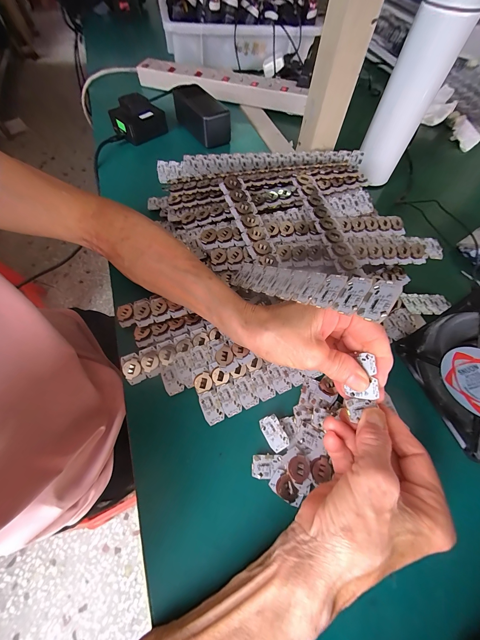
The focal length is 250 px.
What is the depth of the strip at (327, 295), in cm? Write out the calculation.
Edge pixels: (231, 283), (396, 302)
Actual size ≈ 14.0 cm
Size in pixels = sqrt((396 - 231)^2 + (302 - 283)^2) = 166 px
Depth = focal length * actual size / size in pixels = 250 * 14.0 / 166 = 21.1 cm
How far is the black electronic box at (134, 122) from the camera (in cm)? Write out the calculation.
Edge pixels: (118, 98), (165, 134)
Actual size ≈ 10.7 cm
Size in pixels = sqrt((165 - 118)^2 + (134 - 98)^2) = 59 px
Depth = focal length * actual size / size in pixels = 250 * 10.7 / 59 = 45.3 cm
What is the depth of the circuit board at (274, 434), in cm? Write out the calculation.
Edge pixels: (265, 416), (283, 450)
Actual size ≈ 3.5 cm
Size in pixels = sqrt((283 - 265)^2 + (450 - 416)^2) = 38 px
Depth = focal length * actual size / size in pixels = 250 * 3.5 / 38 = 23.0 cm
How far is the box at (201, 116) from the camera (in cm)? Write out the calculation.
Edge pixels: (172, 89), (230, 140)
Actual size ≈ 14.2 cm
Size in pixels = sqrt((230 - 172)^2 + (140 - 89)^2) = 77 px
Depth = focal length * actual size / size in pixels = 250 * 14.2 / 77 = 46.1 cm
